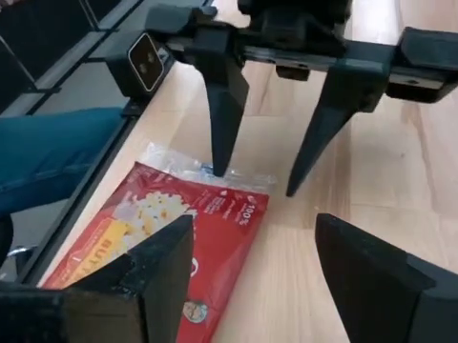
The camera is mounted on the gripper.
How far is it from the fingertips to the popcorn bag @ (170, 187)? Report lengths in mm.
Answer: 105
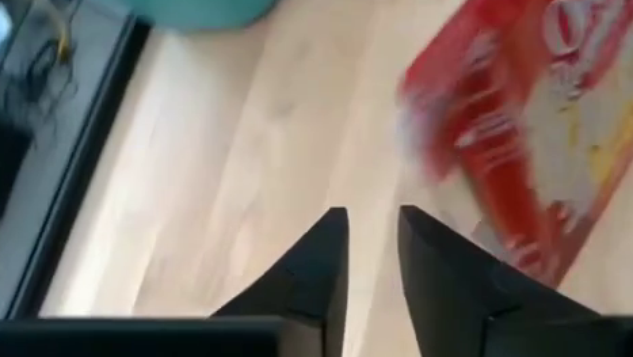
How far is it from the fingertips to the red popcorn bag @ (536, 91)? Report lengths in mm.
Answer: 75
